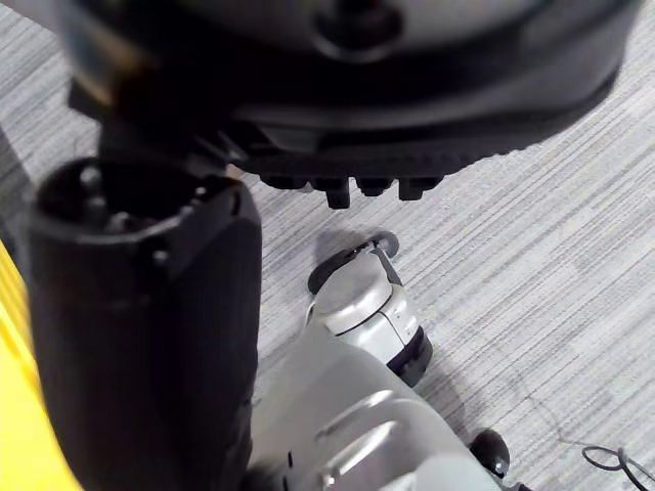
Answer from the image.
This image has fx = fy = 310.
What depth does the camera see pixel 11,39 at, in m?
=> 0.650m
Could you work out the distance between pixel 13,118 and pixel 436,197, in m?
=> 0.913m
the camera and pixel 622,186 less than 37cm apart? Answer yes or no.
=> no
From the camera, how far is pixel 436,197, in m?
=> 0.612m
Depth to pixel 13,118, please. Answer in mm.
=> 651mm
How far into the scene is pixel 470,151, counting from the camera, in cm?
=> 7.9cm
